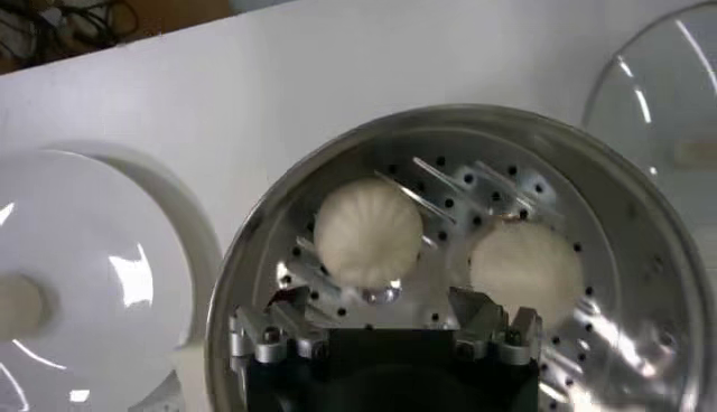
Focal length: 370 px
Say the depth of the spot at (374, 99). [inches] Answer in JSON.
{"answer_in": 16.3}

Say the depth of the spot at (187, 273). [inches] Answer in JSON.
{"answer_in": 16.5}

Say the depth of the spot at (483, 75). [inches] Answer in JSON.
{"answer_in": 16.1}

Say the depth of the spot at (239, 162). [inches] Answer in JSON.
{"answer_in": 16.6}

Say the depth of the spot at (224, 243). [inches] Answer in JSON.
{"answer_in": 17.0}

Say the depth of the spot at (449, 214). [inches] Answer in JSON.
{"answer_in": 10.8}

